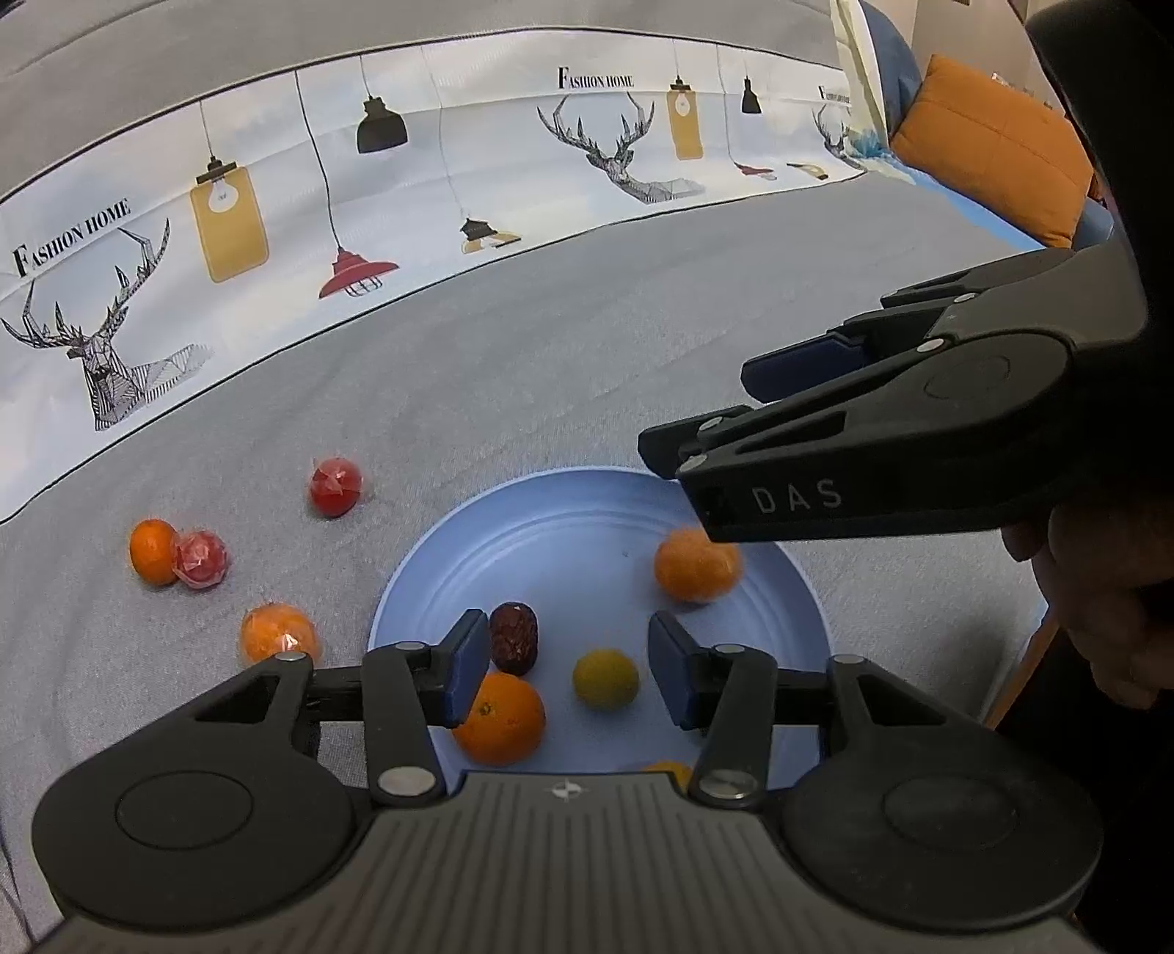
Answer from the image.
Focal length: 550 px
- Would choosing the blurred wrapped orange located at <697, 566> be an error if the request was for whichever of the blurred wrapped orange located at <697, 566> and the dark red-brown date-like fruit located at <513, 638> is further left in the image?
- Yes.
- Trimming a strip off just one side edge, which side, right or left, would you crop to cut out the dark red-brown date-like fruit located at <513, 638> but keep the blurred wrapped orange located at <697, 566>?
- Left.
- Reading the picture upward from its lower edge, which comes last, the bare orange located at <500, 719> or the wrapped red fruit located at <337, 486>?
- The wrapped red fruit.
